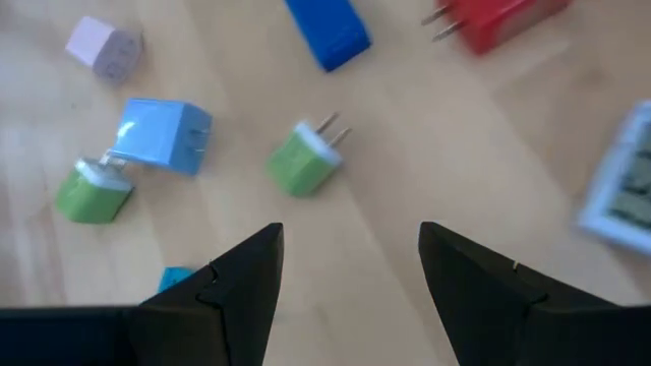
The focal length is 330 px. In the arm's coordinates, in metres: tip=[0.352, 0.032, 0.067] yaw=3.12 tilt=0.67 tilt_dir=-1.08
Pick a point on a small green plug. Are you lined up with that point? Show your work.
Small green plug: at (302, 163)
Spot straight below the gripper: (395, 243)
Gap right in the picture ≈ -0.044 m
Gap up in the picture ≈ 0.042 m
Picture right, in the arm's axes = (cos(yaw), sin(yaw)) = (cos(3.12), sin(3.12)) = (-1.000, 0.022)
Picture up, in the arm's axes = (-sin(yaw), cos(yaw)) = (-0.022, -1.000)
Move = gap right × picture right + gap up × picture up = -0.044 × (-1.000, 0.022) + 0.042 × (-0.022, -1.000) = (0.043, -0.043) m
Target = tip + move = (0.352, 0.032) + (0.043, -0.043) = (0.395, -0.011) m
Length of the move = √(0.043² + (-0.043)²) = 0.061 m
Lined up (within 0.02 m)? 0.061 ≥ 0.02, so no
